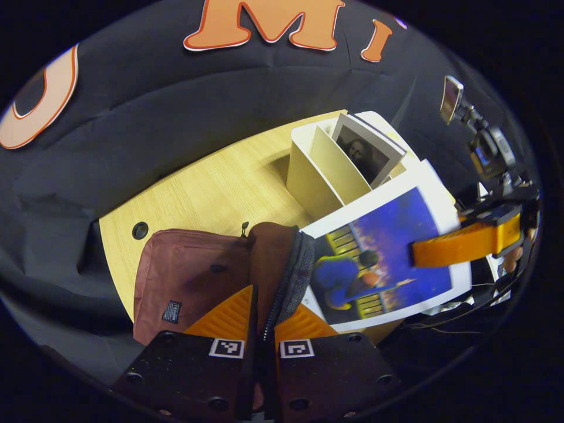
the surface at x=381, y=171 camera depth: 34.3 centimeters
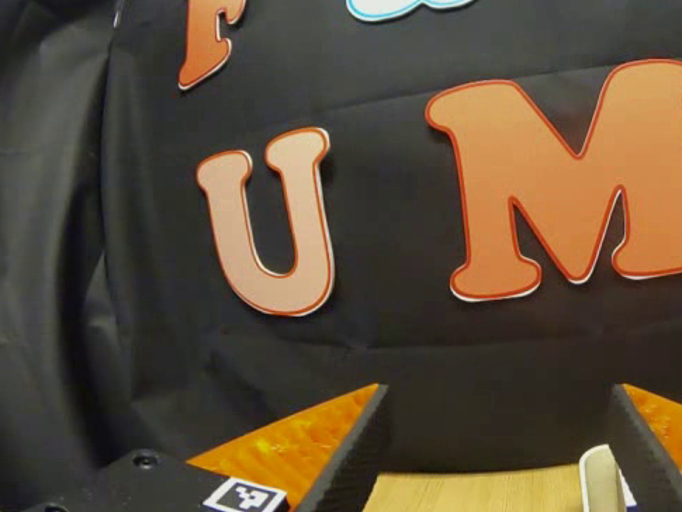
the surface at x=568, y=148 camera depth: 49.7 centimeters
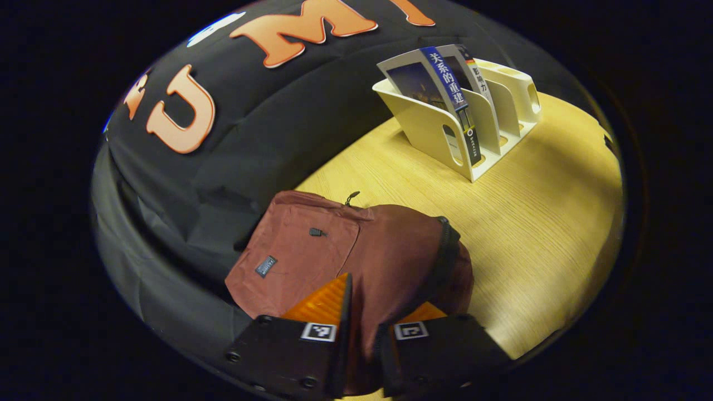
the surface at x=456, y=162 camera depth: 26.2 centimeters
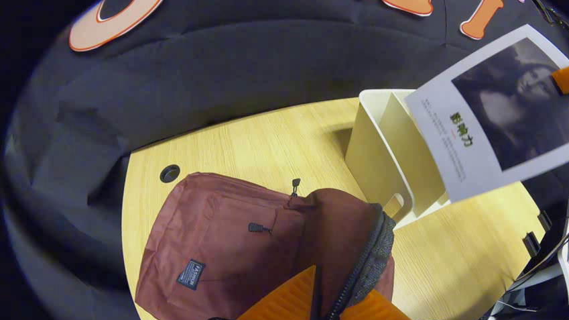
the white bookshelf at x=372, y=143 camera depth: 35.5 centimeters
